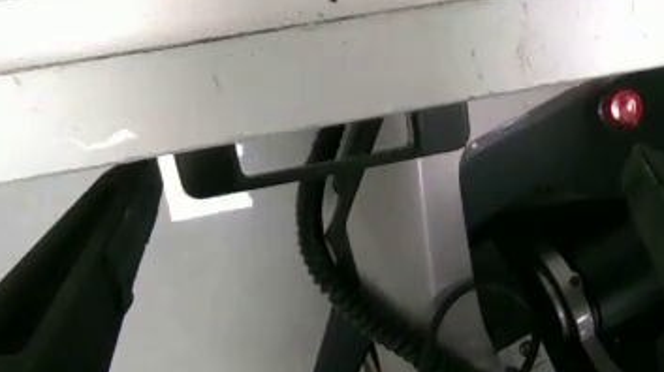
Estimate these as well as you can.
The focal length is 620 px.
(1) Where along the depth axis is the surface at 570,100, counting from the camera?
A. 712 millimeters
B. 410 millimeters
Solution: B
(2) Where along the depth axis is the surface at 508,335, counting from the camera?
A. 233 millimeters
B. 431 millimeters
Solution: B
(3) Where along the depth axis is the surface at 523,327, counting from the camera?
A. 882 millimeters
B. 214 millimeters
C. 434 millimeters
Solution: C
